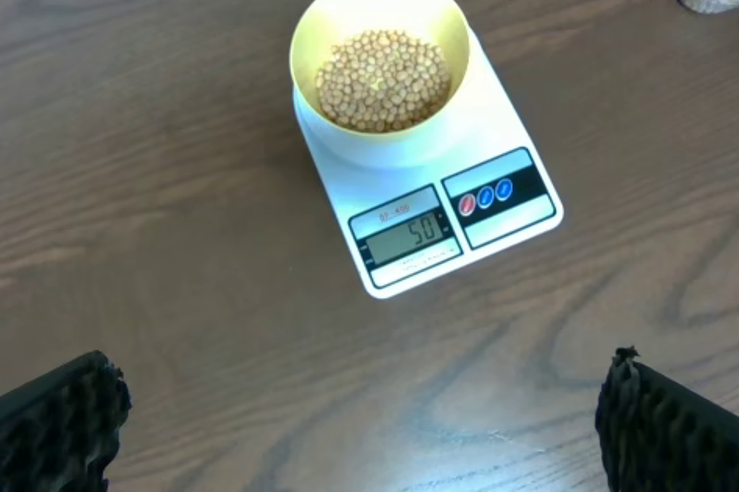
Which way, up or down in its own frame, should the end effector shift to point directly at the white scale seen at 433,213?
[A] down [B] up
A
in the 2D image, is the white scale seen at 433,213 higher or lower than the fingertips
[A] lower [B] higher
B
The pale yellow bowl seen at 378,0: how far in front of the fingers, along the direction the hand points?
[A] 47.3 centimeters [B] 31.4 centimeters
B
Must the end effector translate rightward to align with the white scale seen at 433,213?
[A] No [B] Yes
B
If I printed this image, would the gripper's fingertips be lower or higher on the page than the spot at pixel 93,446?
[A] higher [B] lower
A
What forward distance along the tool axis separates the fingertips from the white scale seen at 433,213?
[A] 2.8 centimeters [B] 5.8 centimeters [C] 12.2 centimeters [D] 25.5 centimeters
D
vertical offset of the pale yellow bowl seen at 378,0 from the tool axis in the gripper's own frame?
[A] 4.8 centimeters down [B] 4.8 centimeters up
B
